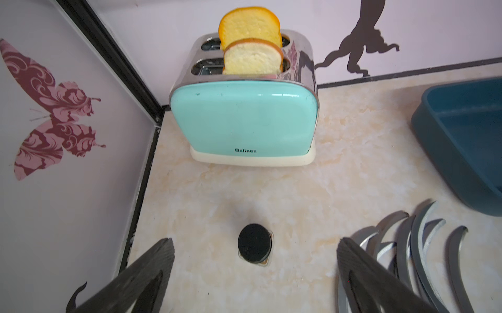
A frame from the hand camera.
Which has less clearance from the photo's bottom edge, the mint toaster or the round black cap at (255, 240)?
Answer: the round black cap
If the items were numbered upward starting from the bottom of the picture, which of the round black cap at (255, 240) or the mint toaster gets the smaller number?
Answer: the round black cap
